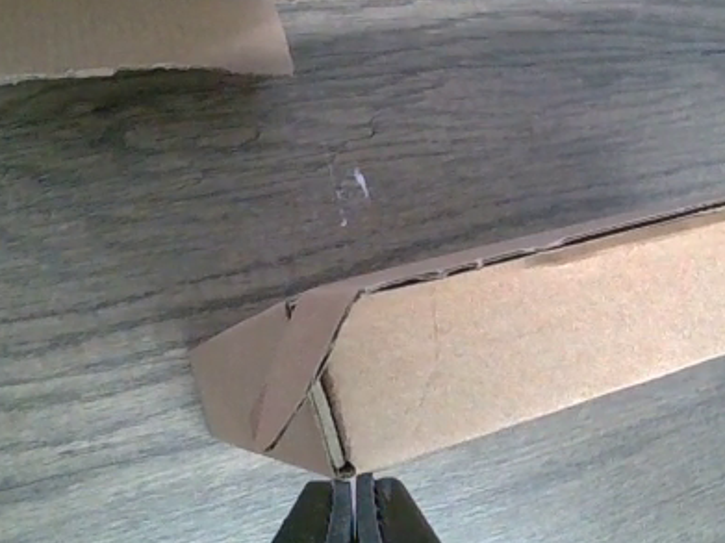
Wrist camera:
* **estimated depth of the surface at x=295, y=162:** 0.27 m.
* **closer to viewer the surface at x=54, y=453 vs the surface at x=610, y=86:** The surface at x=54, y=453.
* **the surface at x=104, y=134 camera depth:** 0.25 m.
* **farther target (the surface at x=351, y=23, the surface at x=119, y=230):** The surface at x=351, y=23.
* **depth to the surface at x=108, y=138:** 0.25 m.
